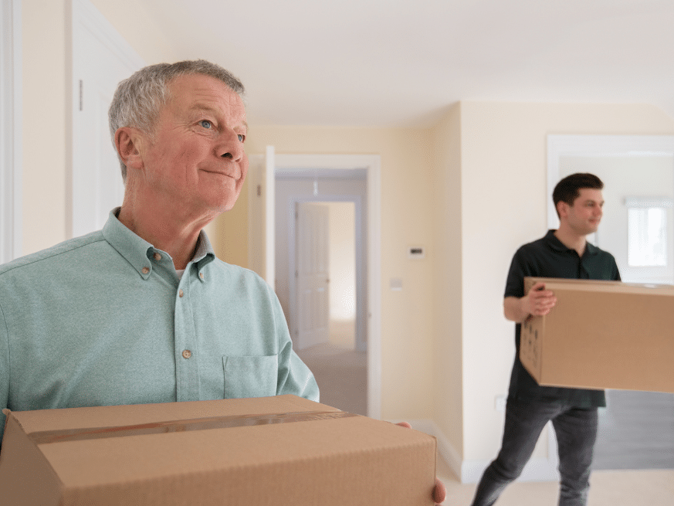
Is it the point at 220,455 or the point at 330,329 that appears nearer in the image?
the point at 220,455

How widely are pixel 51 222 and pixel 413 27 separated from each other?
1627 mm

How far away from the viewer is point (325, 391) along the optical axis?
4.79 metres

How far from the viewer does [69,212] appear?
1338mm

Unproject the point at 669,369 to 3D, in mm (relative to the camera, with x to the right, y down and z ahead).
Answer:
(1156, 405, 1569)

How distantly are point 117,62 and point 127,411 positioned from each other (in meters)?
1.53

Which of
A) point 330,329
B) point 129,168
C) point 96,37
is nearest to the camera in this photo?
point 129,168

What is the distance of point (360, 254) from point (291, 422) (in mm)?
6151

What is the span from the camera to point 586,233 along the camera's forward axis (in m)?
2.01

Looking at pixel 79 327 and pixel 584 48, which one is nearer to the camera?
pixel 79 327

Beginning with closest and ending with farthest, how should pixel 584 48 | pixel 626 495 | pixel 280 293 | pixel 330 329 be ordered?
pixel 584 48, pixel 626 495, pixel 280 293, pixel 330 329

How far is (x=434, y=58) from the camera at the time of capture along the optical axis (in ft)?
7.68

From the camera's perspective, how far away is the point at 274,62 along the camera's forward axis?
2406 millimetres

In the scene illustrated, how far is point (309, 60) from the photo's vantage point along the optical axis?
7.83 ft

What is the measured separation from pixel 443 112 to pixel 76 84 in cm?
257

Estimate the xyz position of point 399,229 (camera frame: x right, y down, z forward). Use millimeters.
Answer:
(519, -199, 3756)

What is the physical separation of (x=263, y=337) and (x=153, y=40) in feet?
5.66

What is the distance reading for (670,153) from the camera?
3111mm

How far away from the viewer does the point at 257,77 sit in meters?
2.63

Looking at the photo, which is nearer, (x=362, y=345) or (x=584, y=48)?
(x=584, y=48)

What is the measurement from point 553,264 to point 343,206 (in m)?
7.02

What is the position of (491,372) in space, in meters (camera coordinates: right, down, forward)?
(1.03, 0.80, 3.03)

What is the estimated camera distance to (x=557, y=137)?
9.94 ft
